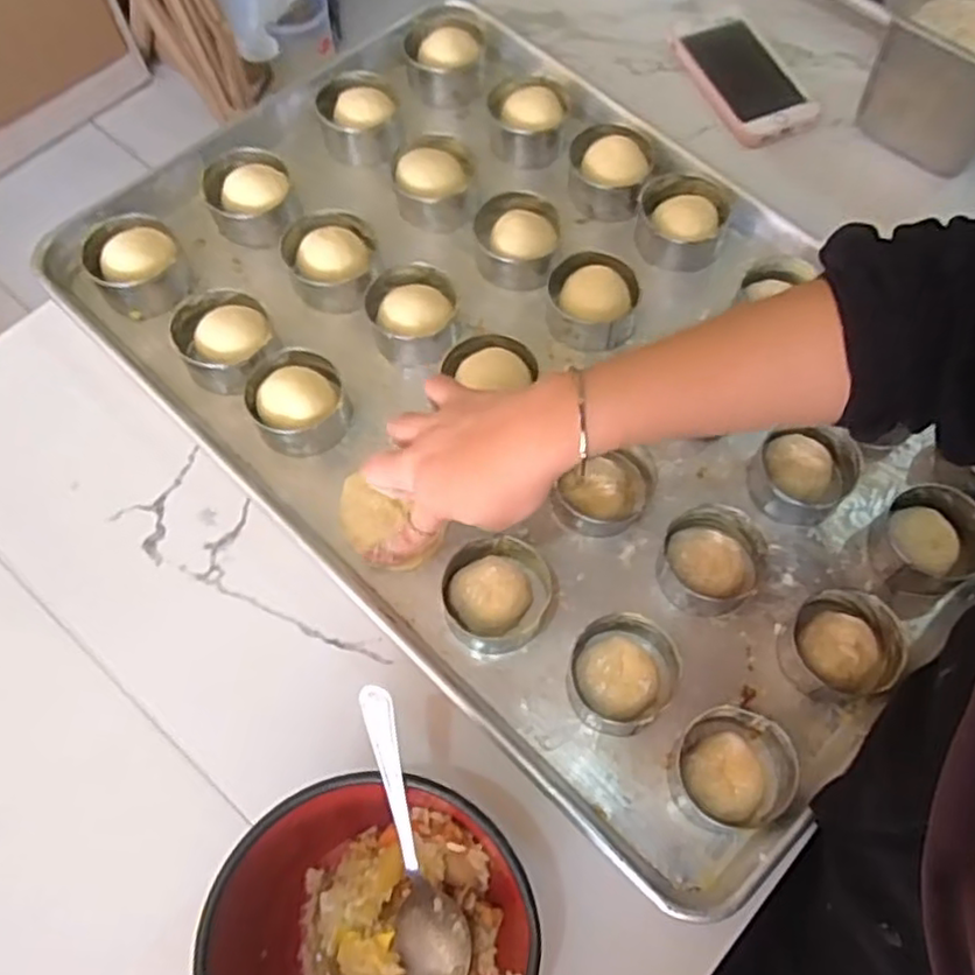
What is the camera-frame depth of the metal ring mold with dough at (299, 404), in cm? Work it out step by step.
Edge pixels: (245, 405), (352, 405)
Actual span across the line of sight ≈ 6.9 cm
Apparent span = 352 - 245 = 107 px
Focal length ≈ 760 px
Distance = focal length × actual span / apparent span = 760 × 6.9 / 107 = 49.0 cm
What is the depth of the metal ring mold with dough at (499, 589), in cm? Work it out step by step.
Edge pixels: (498, 536), (498, 656)
Actual span across the line of sight ≈ 7.1 cm
Apparent span = 656 - 536 = 120 px
Distance = focal length × actual span / apparent span = 760 × 7.1 / 120 = 45.0 cm
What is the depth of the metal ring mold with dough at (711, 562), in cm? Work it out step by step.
Edge pixels: (657, 564), (766, 564)
Actual span across the line of sight ≈ 6.5 cm
Apparent span = 766 - 657 = 109 px
Distance = focal length × actual span / apparent span = 760 × 6.5 / 109 = 45.3 cm
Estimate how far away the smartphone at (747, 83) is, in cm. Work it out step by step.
Edge pixels: (695, 31), (787, 135)
Actual span across the line of sight ≈ 11.2 cm
Apparent span = √((787 - 695)² + (135 - 31)²) = 139 px
Distance = focal length × actual span / apparent span = 760 × 11.2 / 139 = 61.2 cm
